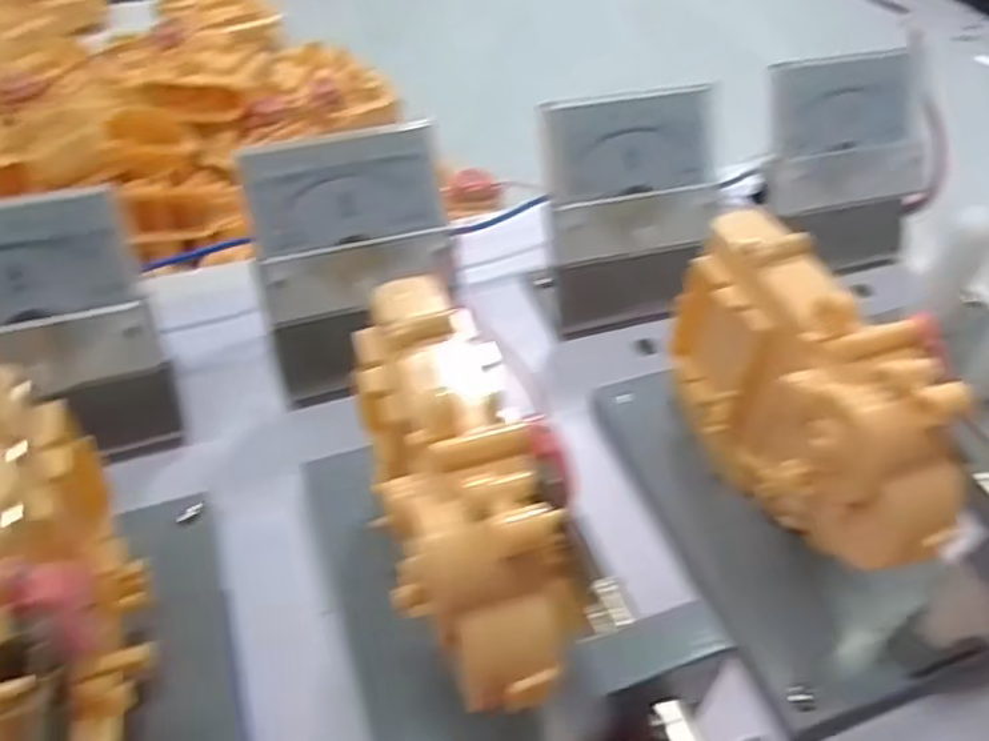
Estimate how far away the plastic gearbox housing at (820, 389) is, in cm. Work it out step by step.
Opposite edges: (676, 302), (964, 501)
True span ≈ 9.3 cm
Span in pixels = √((964 - 676)² + (501 - 302)²) = 350 px
Focal length ≈ 800 px
Depth = focal length · true span / span in pixels = 800 · 9.3 / 350 = 21.3 cm
